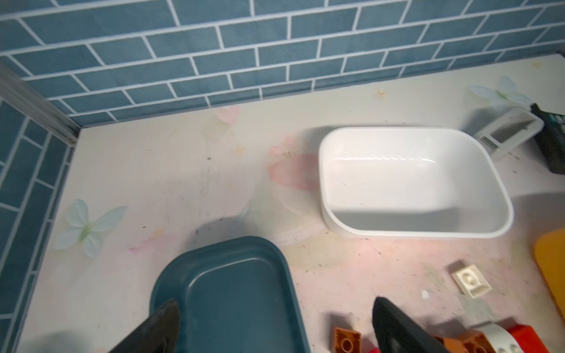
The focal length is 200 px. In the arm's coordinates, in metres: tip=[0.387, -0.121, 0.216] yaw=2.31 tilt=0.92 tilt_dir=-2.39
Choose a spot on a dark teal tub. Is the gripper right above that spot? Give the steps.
Dark teal tub: at (232, 293)
Spot straight below the gripper: (274, 300)
Gap right in the picture ≈ -0.061 m
Gap up in the picture ≈ 0.008 m
Picture right, in the arm's axes = (cos(yaw), sin(yaw)) = (cos(2.31), sin(2.31)) = (-0.674, 0.739)
Picture up, in the arm's axes = (-sin(yaw), cos(yaw)) = (-0.739, -0.674)
Move = gap right × picture right + gap up × picture up = -0.061 × (-0.674, 0.739) + 0.008 × (-0.739, -0.674) = (0.035, -0.050) m
Target = tip + move = (0.387, -0.121) + (0.035, -0.050) = (0.422, -0.171) m
Distance to move = √(0.035² + (-0.050)²) = 0.061 m
Lined up (within 0.02 m)? 0.061 ≥ 0.02, so no
